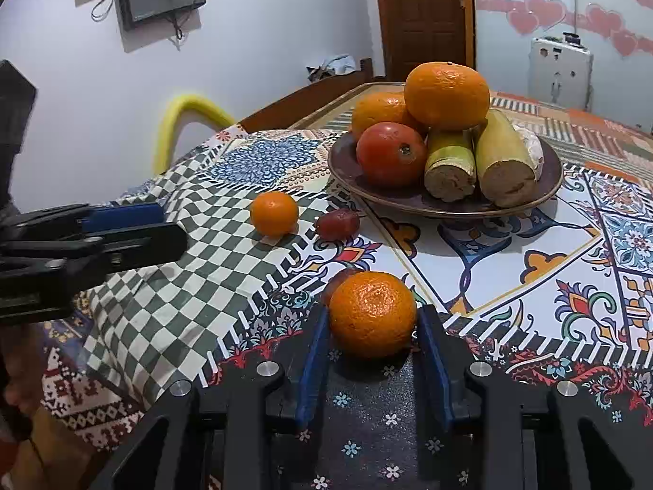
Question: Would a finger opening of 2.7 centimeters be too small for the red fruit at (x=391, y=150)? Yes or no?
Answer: Yes

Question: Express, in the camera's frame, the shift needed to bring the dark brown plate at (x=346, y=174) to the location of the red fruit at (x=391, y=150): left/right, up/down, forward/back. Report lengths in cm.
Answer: Right 3.2 centimeters, up 0.8 centimeters, back 3.2 centimeters

